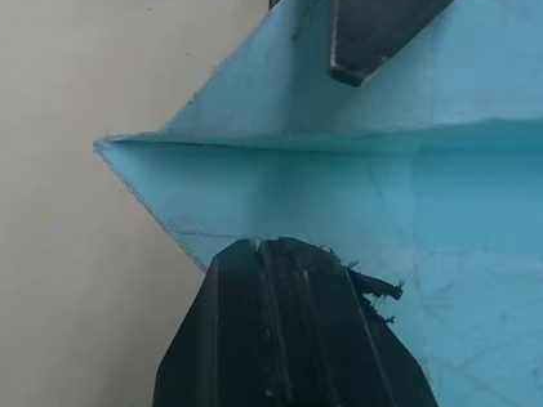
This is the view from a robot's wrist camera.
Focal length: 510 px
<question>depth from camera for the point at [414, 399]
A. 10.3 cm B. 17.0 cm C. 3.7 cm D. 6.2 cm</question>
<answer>D</answer>
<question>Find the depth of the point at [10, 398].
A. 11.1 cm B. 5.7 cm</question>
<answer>A</answer>
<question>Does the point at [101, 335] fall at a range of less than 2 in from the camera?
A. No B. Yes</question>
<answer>A</answer>
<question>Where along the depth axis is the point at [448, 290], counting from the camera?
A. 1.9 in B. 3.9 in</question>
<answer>B</answer>
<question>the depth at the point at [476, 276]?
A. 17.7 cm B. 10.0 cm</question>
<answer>B</answer>
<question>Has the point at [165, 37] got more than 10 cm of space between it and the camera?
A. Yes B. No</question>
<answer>A</answer>
